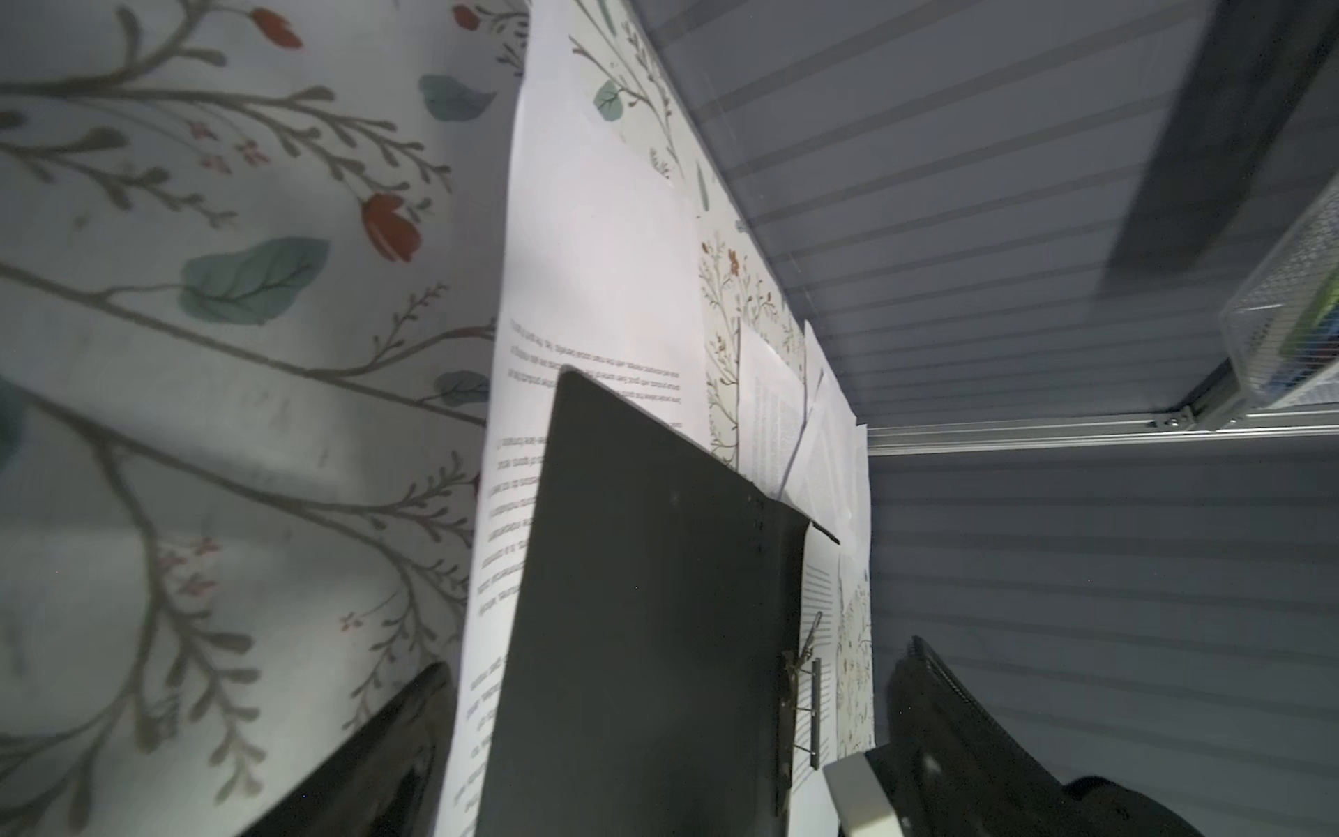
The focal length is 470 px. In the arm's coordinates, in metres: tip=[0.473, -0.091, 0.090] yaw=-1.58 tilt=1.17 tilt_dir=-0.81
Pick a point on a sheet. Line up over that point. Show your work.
Sheet: at (769, 385)
Going straight down, the gripper lands at: (440, 650)
Offset right in the picture ≈ 0.277 m
Offset up in the picture ≈ 0.144 m
Picture right, in the arm's axes = (cos(yaw), sin(yaw)) = (cos(-1.58), sin(-1.58)) = (-0.009, -1.000)
Picture up, in the arm's axes = (-sin(yaw), cos(yaw)) = (1.000, -0.009)
Move = offset right × picture right + offset up × picture up = 0.277 × (-0.009, -1.000) + 0.144 × (1.000, -0.009) = (0.142, -0.278) m
New position = tip + move = (0.473, -0.091) + (0.142, -0.278) = (0.615, -0.369) m
Length of the move = √(0.142² + (-0.278)²) = 0.312 m
Lined up already (within 0.02 m)? 0.312 ≥ 0.02, so no
